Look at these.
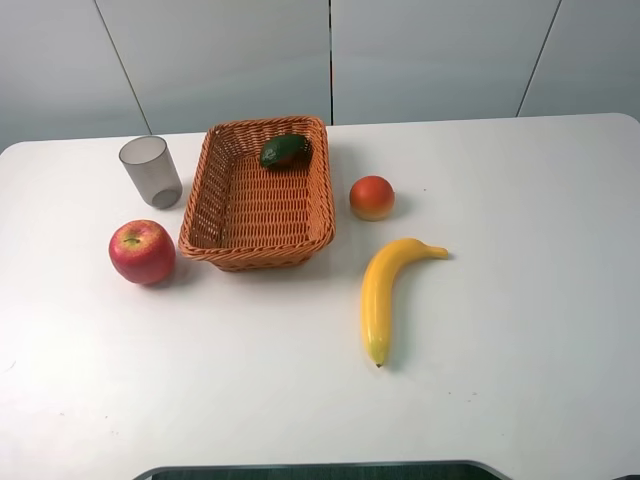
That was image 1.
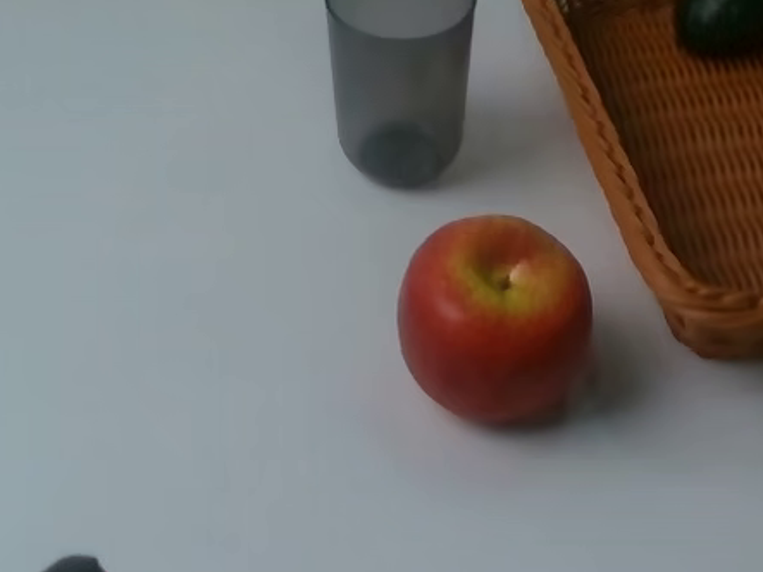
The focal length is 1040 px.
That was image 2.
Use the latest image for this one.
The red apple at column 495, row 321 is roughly 7 cm across.
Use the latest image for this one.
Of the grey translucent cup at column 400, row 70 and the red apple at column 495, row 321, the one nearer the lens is the red apple.
